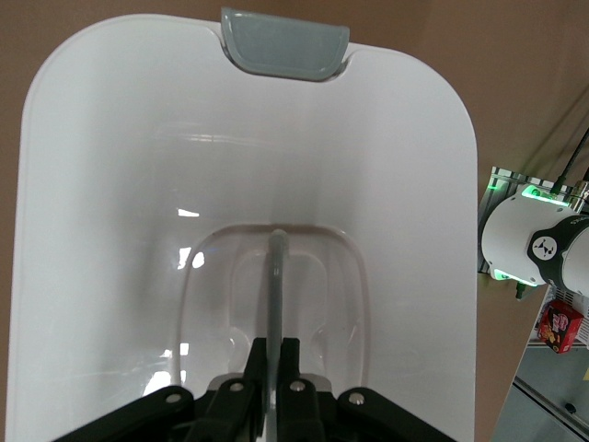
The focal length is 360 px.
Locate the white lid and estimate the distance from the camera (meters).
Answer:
(121, 184), 0.166 meters

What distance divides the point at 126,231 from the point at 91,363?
0.202 feet

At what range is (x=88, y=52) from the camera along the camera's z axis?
0.146 m

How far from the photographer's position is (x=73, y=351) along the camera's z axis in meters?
0.156

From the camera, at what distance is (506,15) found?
542 mm

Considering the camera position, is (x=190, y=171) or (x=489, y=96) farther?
(x=489, y=96)

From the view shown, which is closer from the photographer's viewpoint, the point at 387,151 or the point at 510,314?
the point at 387,151

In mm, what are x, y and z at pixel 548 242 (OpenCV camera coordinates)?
(382, 27, 539)

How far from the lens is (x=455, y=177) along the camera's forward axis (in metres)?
0.185

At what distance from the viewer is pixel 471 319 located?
7.61 inches

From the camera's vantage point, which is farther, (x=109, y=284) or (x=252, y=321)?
(x=252, y=321)

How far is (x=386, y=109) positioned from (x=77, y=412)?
0.201 metres

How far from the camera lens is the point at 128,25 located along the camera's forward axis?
5.79 inches

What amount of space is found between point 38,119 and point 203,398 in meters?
0.128

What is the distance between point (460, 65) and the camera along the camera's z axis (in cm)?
53.9

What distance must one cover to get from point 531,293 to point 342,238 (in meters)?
0.729

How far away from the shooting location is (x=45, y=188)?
14.8 centimetres

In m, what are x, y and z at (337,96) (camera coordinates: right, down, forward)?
(0.020, -0.064, 0.177)
